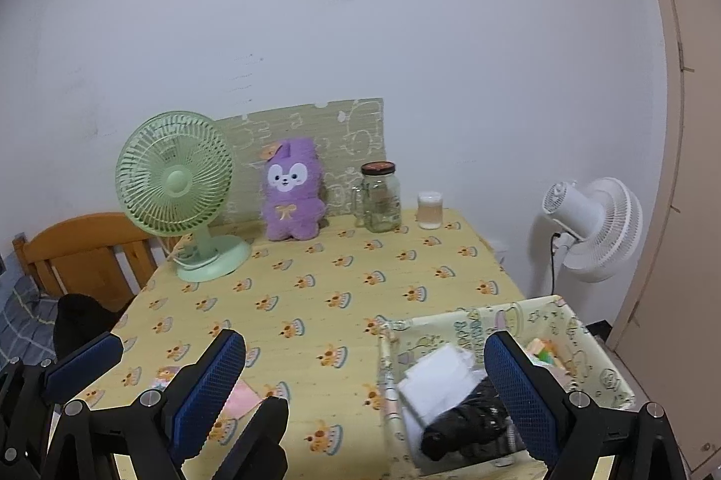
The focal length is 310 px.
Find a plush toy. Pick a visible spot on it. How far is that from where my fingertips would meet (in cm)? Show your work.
Where the fingertips would meet: at (366, 333), depth: about 12.9 cm
Plush toy: at (294, 192), depth: about 63.0 cm
Ahead = object depth - fingertip depth = 63.0 - 12.9 = 50.1 cm
Right of the fingertips: about -14.7 cm
Down from the fingertips: about -15.5 cm
Straight-line distance = sqrt(ahead^2 + right^2 + down^2) = sqrt(50.1^2 + (-14.7)^2 + (-15.5)^2) = 54.5 cm
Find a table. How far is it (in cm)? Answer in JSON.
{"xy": [346, 274], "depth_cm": 53.6}
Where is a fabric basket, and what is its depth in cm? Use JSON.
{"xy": [602, 372], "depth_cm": 19.4}
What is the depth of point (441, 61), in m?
0.610
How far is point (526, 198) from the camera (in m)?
0.788
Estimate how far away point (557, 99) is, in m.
0.652
